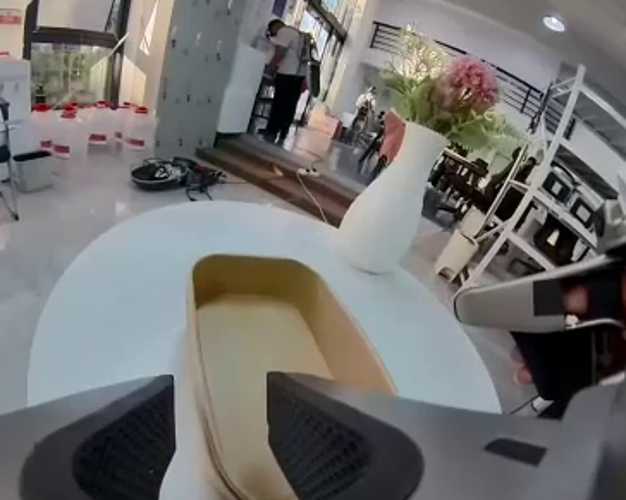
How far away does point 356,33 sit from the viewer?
531.1cm

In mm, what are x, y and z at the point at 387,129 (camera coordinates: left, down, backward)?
(-936, -1396, -3036)

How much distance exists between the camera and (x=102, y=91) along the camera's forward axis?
1.642 m

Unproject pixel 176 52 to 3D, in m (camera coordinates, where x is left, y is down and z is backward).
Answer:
(0.951, -1.616, -1.556)

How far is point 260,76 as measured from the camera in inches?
104.14

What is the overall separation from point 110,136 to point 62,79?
0.720 meters

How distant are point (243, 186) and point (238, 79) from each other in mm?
1248

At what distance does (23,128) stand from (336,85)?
20.920 ft

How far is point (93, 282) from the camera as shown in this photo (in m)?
0.160

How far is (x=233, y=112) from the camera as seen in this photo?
99.86 inches

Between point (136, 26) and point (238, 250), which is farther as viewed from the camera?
point (136, 26)

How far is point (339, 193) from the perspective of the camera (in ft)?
8.012

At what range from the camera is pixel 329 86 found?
5812 mm

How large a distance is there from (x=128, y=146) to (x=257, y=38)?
2.205 metres

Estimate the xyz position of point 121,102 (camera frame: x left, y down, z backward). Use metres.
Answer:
(1.682, -1.462, -1.768)

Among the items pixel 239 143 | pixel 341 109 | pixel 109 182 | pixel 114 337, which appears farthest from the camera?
pixel 341 109

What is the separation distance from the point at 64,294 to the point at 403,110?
0.420m

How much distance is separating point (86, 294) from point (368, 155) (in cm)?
417.2

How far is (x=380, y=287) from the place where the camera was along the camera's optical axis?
1.173ft

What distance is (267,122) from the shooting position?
3.432 meters

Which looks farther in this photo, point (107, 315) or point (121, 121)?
point (121, 121)

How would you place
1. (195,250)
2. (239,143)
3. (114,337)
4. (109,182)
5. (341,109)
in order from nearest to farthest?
(114,337), (195,250), (109,182), (239,143), (341,109)

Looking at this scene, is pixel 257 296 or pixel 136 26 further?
pixel 136 26
